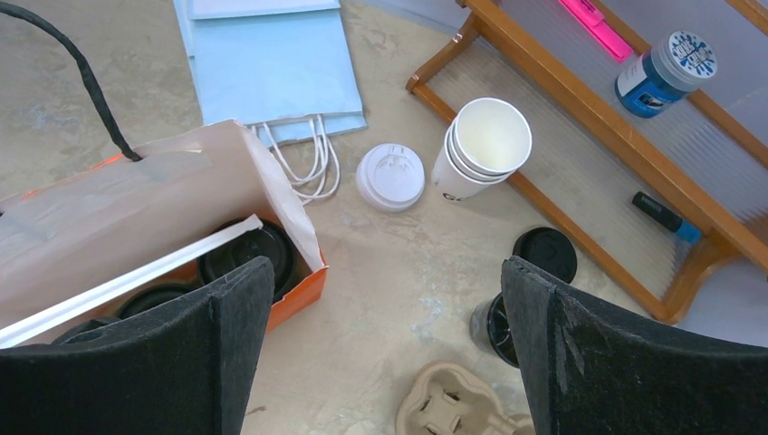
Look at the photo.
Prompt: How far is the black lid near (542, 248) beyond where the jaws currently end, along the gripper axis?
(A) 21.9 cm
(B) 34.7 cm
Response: A

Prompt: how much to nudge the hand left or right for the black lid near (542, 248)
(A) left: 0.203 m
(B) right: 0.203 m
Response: B

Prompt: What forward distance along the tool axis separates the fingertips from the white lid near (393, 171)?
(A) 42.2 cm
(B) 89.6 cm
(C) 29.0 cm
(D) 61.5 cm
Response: C

